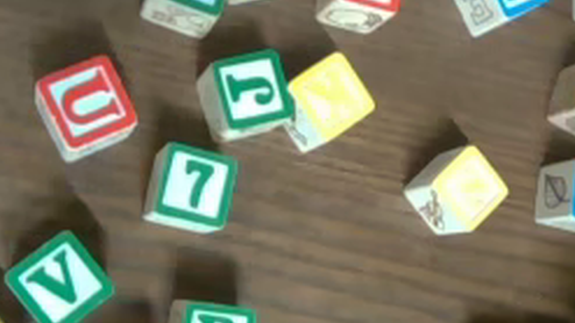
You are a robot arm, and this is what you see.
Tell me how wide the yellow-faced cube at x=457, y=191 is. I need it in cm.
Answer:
Best guess: 3.9 cm.
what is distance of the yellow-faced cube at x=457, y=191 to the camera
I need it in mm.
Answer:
I'd estimate 346 mm.
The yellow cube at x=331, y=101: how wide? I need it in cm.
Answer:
It's about 3.7 cm across.
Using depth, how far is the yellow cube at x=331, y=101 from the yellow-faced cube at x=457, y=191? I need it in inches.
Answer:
Around 2.8 in, point to point.
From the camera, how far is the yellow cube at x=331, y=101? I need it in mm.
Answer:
Around 327 mm.
